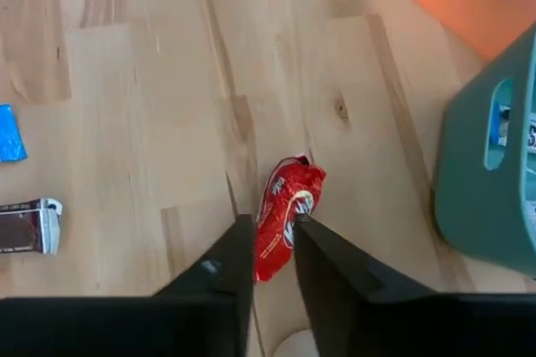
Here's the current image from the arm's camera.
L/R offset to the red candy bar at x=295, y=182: Right 1.3 cm.
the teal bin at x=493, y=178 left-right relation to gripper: Right.
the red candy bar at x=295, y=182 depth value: 16.5 cm.
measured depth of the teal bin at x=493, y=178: 14.9 cm.
